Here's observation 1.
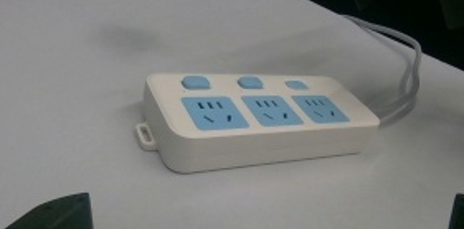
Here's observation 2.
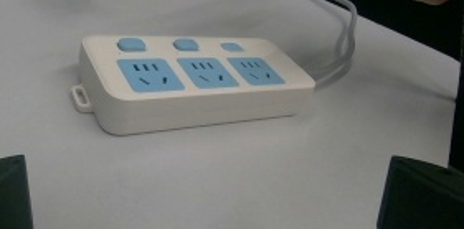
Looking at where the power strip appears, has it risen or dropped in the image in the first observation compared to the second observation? dropped
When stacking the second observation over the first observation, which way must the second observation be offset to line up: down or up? down
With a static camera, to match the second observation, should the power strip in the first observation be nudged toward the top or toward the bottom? toward the top
